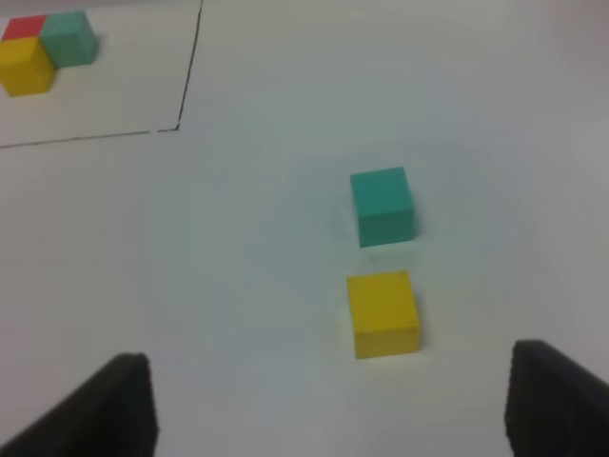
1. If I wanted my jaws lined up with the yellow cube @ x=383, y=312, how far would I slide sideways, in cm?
It's 4.8 cm right.
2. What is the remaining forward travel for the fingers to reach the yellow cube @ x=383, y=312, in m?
Something like 0.193 m.
